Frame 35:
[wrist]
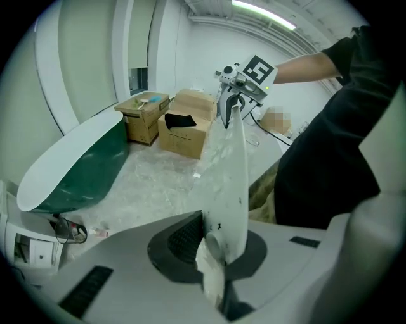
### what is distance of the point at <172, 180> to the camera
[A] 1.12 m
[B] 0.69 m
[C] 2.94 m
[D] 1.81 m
[A] 1.12 m

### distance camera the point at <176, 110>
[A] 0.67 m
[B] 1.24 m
[B] 1.24 m

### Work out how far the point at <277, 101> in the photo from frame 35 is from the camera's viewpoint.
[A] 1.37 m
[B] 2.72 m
[B] 2.72 m

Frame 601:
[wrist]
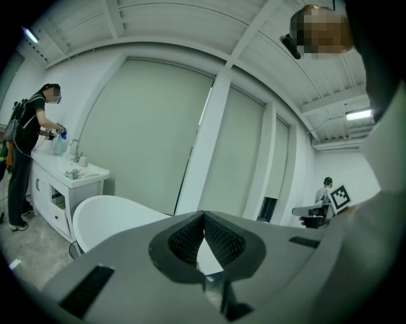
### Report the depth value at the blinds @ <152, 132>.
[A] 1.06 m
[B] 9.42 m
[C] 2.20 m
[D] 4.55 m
[A] 1.06 m

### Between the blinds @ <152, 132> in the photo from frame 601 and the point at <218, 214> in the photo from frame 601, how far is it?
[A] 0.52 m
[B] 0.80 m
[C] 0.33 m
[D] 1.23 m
[D] 1.23 m

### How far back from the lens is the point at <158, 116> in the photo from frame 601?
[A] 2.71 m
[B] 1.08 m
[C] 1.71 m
[B] 1.08 m

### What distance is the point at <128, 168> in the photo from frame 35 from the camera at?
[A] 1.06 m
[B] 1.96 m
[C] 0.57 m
[A] 1.06 m

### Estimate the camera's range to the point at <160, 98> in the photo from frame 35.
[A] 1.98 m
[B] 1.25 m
[B] 1.25 m

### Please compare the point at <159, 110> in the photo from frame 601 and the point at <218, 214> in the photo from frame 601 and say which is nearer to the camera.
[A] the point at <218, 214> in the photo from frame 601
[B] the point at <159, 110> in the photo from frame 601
[A] the point at <218, 214> in the photo from frame 601

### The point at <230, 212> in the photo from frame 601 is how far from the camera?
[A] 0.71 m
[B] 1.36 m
[B] 1.36 m

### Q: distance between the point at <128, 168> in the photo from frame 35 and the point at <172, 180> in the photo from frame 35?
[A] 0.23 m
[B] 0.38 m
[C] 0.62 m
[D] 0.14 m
[C] 0.62 m

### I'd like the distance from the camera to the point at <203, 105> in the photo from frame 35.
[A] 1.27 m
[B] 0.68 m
[A] 1.27 m

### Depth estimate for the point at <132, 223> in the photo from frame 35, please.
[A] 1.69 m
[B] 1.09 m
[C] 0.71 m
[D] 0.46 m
[C] 0.71 m

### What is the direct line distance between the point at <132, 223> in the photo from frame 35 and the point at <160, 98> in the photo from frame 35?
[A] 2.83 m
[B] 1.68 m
[B] 1.68 m

